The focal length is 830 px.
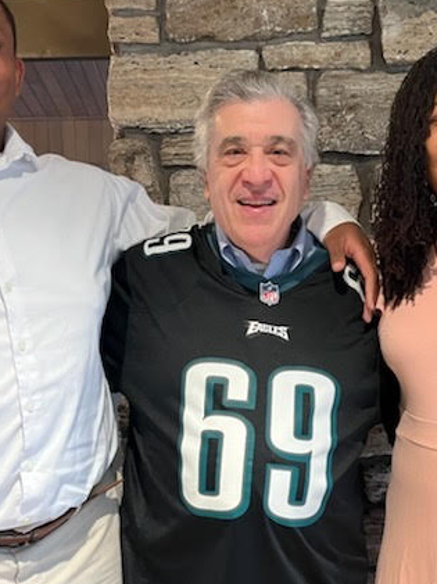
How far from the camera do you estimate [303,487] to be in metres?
1.32

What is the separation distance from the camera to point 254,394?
1331 mm

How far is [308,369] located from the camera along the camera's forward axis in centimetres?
135

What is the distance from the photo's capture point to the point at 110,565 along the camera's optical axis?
141cm

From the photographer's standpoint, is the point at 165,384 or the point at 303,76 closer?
the point at 165,384

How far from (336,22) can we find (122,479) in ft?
3.64

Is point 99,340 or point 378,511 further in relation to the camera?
point 378,511

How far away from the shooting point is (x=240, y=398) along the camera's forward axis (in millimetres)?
1330

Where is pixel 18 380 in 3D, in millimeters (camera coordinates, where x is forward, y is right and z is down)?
(1288, -313, 139)

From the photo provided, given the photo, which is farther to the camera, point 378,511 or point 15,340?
point 378,511

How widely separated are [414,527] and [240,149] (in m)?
0.70

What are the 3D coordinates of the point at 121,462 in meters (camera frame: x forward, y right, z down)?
(1.63, -0.20, 0.34)

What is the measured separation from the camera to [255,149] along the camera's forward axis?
142cm

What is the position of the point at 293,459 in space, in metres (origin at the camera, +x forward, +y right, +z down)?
(1.32, 0.12, 0.27)

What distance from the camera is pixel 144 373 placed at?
1383 millimetres

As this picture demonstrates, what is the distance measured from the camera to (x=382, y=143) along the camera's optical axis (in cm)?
190

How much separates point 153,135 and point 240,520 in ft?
3.22

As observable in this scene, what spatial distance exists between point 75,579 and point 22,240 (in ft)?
1.88

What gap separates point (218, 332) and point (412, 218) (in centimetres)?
38

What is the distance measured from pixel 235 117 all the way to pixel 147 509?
0.68 meters

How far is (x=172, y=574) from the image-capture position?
4.44ft
